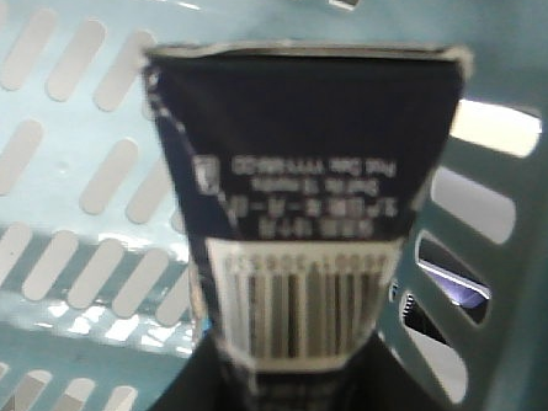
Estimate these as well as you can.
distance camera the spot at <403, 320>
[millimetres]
Approximately 180 millimetres
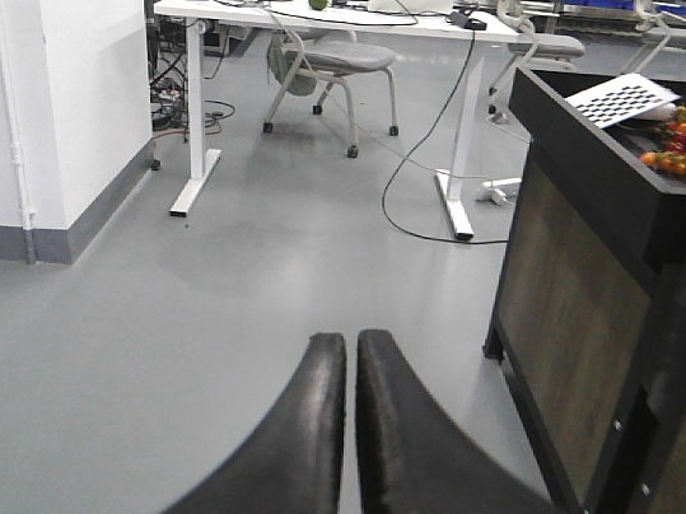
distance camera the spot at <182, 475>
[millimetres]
Approximately 1296 millimetres
